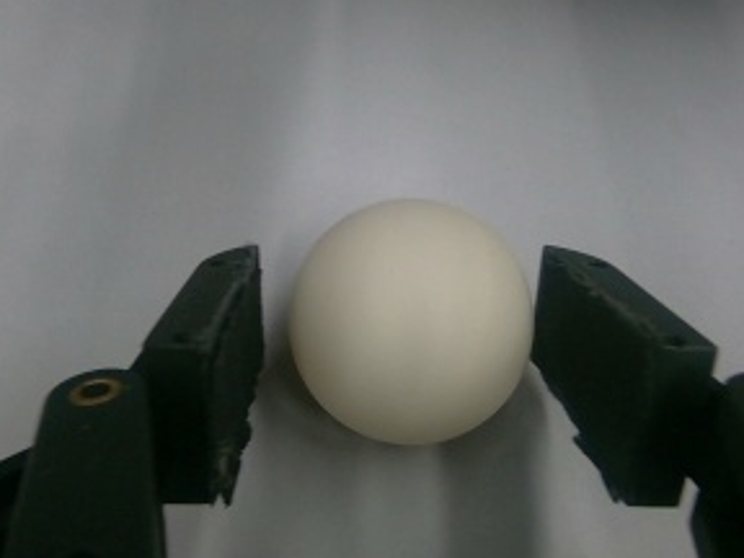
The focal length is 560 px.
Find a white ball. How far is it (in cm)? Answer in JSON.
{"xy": [409, 308], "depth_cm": 7.9}
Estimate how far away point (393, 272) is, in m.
0.080
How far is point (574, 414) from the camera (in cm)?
8.3
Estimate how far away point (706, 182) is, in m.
0.129
